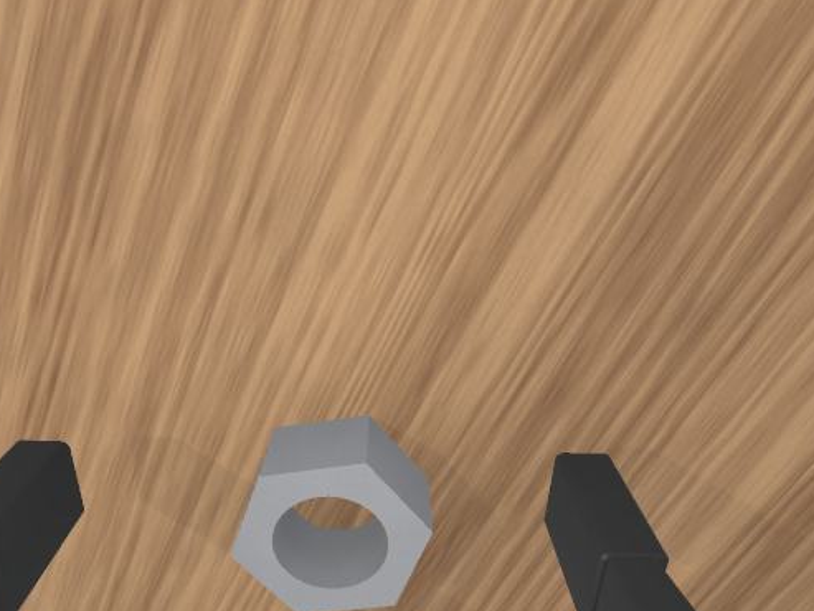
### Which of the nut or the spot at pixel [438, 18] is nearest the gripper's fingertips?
the nut

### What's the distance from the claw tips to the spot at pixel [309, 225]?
about 0.044 m

